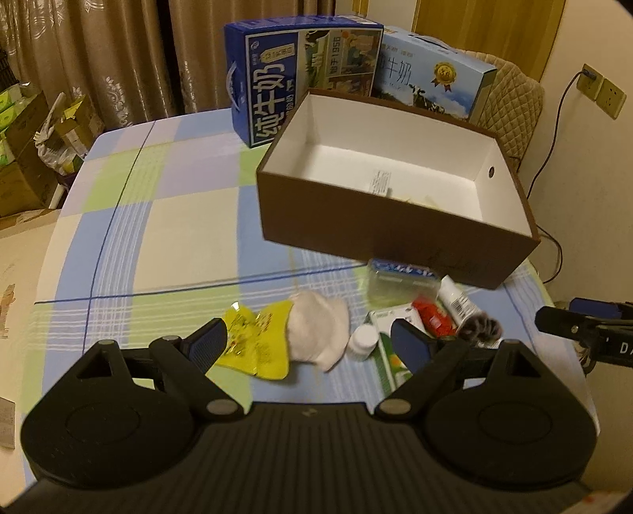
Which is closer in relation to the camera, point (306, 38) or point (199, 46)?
point (306, 38)

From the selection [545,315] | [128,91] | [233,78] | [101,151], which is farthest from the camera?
[128,91]

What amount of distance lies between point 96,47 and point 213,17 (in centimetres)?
63.5

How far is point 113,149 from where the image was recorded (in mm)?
515

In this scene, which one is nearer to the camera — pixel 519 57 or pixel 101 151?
pixel 101 151

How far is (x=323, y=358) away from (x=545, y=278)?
2.909 ft

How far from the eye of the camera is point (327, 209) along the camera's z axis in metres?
0.320

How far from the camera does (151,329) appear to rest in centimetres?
30.9

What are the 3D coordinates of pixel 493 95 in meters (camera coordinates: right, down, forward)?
(0.500, -0.422, 0.602)

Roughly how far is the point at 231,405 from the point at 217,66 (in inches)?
63.52

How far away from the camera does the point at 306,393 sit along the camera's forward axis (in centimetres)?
28.1

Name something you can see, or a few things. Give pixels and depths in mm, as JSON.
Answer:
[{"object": "checked tabletop", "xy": [166, 222], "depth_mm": 407}]

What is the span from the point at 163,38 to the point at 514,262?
1617 millimetres

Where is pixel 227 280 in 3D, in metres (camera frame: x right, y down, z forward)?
(-0.102, 0.037, 0.357)

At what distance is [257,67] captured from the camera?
392mm

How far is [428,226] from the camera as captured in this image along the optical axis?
30.0cm

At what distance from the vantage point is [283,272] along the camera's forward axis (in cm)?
37.0

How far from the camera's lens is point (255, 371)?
0.264 m
